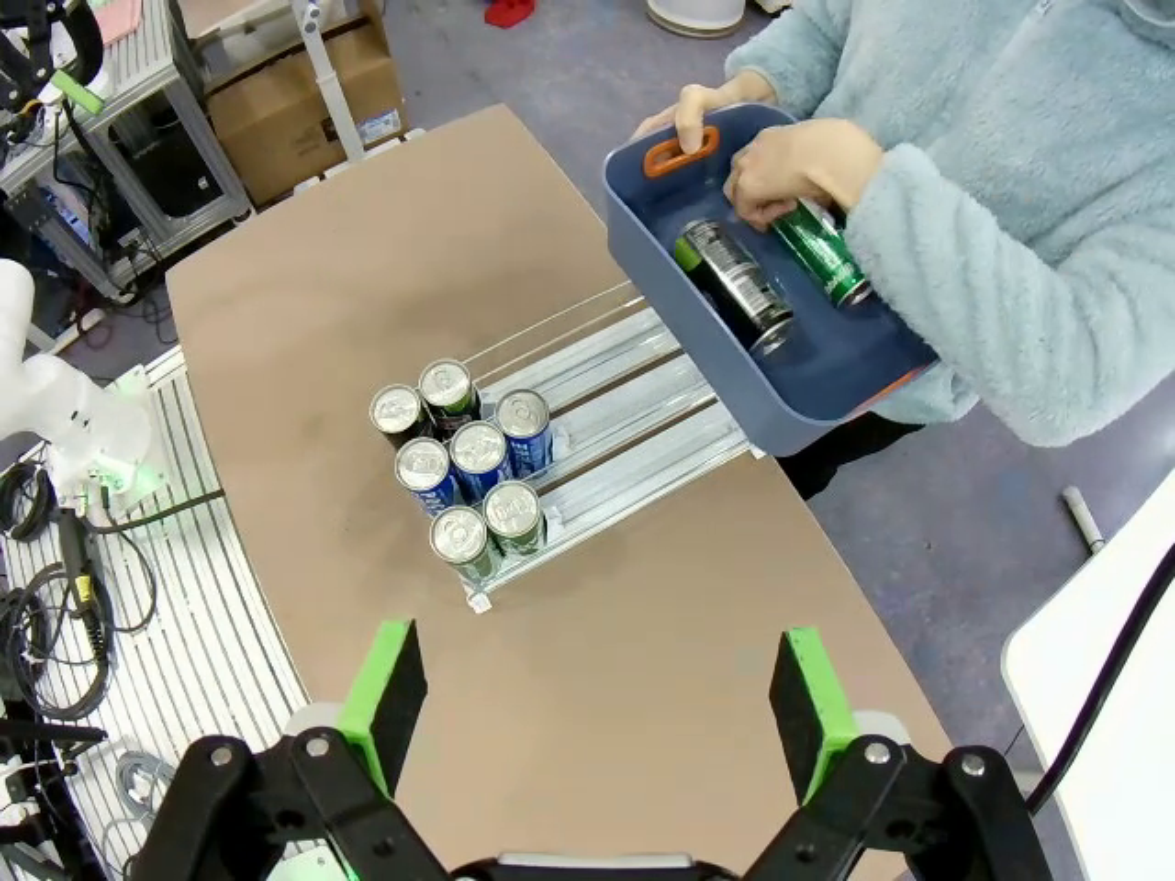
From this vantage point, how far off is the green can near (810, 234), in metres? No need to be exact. Approximately 0.53 m.
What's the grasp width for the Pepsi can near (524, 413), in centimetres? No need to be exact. roughly 4 cm
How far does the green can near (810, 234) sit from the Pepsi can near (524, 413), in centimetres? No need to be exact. Approximately 31 cm.
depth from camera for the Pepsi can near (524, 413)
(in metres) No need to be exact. Close to 0.62 m.
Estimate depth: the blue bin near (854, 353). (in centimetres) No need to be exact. Roughly 55 cm.
